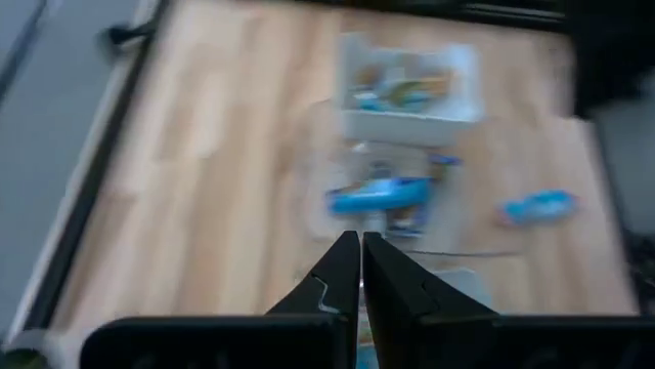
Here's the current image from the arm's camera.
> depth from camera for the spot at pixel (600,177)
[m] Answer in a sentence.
Looking through the camera, the spot at pixel (600,177) is about 0.504 metres away.
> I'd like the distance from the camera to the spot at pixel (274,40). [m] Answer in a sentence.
In camera coordinates, the spot at pixel (274,40) has a depth of 0.563 metres.
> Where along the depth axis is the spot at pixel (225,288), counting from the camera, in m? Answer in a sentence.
Relative to the camera, the spot at pixel (225,288) sits at a depth of 0.408 metres.
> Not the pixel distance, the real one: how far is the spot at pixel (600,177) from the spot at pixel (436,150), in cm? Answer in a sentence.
The spot at pixel (436,150) lies at a distance from the spot at pixel (600,177) of about 25.8 centimetres.
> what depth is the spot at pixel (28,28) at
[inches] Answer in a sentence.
The estimated depth of the spot at pixel (28,28) from the camera is 58.4 inches.
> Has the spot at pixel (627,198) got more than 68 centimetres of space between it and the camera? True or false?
false
